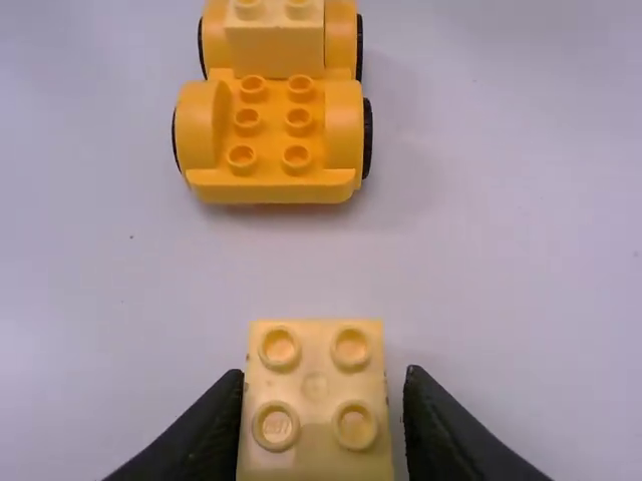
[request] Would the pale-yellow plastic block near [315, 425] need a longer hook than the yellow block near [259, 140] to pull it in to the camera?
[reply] No.
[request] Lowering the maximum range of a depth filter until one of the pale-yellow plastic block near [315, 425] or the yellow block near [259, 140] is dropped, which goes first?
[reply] The yellow block.
